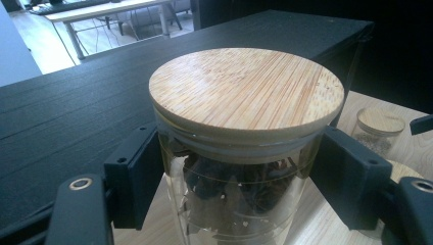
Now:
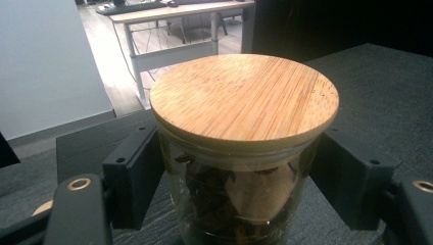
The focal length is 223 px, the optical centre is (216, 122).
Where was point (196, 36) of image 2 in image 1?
[150, 33]
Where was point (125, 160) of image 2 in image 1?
on the gripper
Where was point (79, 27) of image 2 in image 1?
[10, 28]
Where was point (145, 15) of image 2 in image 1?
[85, 12]
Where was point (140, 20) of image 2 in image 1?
[80, 18]
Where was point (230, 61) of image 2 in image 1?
moved
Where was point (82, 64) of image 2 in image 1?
[22, 69]
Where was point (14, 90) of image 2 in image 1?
out of view
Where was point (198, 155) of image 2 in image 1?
on the gripper
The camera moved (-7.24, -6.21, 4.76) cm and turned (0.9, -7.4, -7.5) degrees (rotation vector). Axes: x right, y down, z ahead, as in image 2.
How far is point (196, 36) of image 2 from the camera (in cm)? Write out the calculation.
Match in image 1: (150, 33)
Lens distortion: small
Corrected for the turn = (150, 33) rotated by (-0.9, 7.4, 7.5) degrees = (192, 34)
Shift in x = 192 − 196 = -4 px, too small to triangulate
Depth ≈ 308.7 cm
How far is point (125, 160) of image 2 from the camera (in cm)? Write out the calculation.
Match in image 1: it moves with the camera, so can't triangulate
Depth ≈ 6.8 cm
